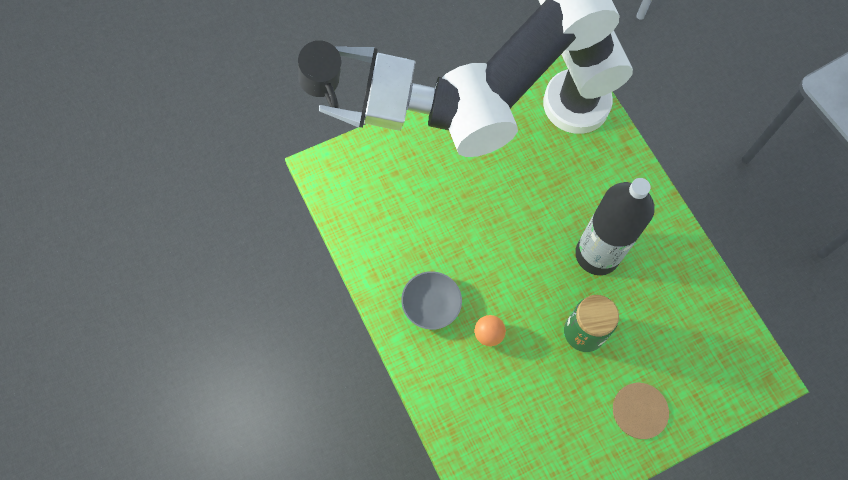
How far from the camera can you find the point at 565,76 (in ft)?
5.780

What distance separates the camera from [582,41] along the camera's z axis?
56.06 inches

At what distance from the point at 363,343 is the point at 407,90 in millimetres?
1311

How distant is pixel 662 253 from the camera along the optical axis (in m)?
1.665

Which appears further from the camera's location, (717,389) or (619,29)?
(619,29)

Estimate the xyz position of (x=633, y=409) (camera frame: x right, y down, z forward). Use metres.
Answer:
(0.377, 0.305, 1.550)

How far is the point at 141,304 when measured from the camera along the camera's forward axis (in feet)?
8.408

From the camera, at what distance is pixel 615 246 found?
1501mm

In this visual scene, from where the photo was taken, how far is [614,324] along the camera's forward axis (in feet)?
4.876

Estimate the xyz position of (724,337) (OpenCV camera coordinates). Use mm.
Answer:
(562, 182, 1608)

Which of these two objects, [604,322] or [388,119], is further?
[604,322]

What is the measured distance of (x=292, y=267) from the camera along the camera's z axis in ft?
8.596

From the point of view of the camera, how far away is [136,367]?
2.494m

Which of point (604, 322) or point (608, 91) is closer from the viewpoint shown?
point (604, 322)

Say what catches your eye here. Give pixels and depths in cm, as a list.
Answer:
- mug [320, 70]: 133.0 cm
- coaster [640, 411]: 154.9 cm

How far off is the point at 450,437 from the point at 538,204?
48.7 centimetres

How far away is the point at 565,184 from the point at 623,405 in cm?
44.6

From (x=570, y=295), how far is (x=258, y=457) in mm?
1192
